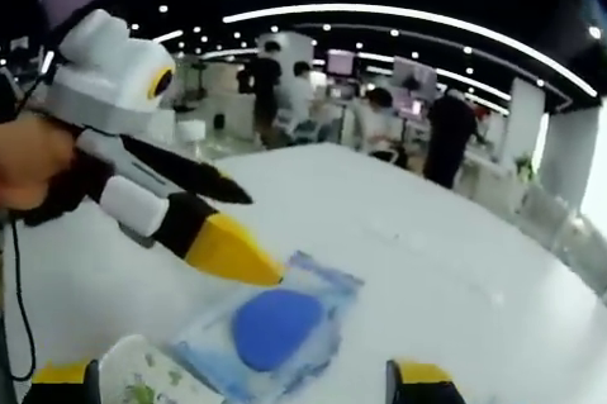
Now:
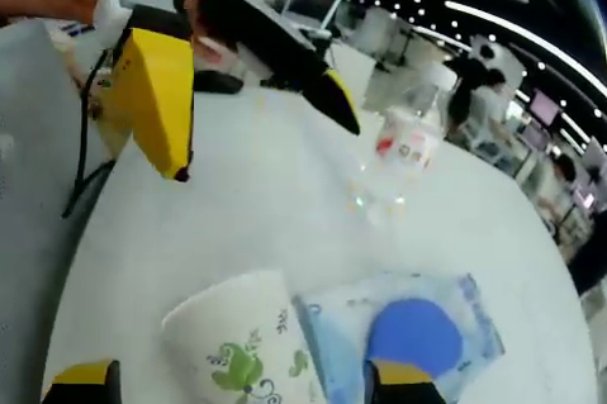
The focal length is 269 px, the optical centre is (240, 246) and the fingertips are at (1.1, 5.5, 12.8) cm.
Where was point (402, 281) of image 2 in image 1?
[241, 290]
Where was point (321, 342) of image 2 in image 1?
[193, 359]
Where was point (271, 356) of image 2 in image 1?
[155, 381]
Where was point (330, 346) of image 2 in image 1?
[207, 361]
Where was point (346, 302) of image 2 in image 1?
[203, 327]
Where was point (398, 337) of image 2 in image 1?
[256, 328]
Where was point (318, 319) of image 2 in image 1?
[188, 349]
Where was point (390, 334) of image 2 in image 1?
[249, 330]
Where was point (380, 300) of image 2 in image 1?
[230, 312]
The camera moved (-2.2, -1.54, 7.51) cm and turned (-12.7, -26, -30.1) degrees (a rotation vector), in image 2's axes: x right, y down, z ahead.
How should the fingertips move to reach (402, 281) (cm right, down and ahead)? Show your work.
Same point in image 1: (241, 290)
Lens distortion: too large to triangulate
Depth: about 20.5 cm
Right of the camera: about 14.3 cm
Down from the camera: about 3.1 cm
Offset = (right, down, depth) - fingertips = (14.3, 3.1, 20.5) - (1.1, 5.5, 12.8) = (13.2, -2.4, 7.7) cm
Would the fingertips close on that exact spot? no
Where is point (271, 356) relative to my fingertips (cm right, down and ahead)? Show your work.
Same point in image 1: (155, 381)
Lens distortion: significant, but it mostly cancels in the depth
Without the rotation = (155, 381) rotated by (12.7, 26, 30.1) degrees = (242, 285)
Parallax in y = 285 - 356 = -71 px
Pixels from centre = 285 - 246 = 39 px
Depth = (focal length * move down - pixels from centre * move ahead) / parallax = (269 * (-1.54) - 39 * 7.51) / (-71) = (-414.26 - 292.89) / (-71) = -707.15 / (-71) = 10.0 cm
Right of the camera: about 1.2 cm
Down from the camera: about 4.4 cm
Offset = (right, down, depth) - fingertips = (1.2, 4.4, 10.0) - (1.1, 5.5, 12.8) = (0.1, -1.1, -2.8) cm
Would the fingertips close on that exact spot? maybe
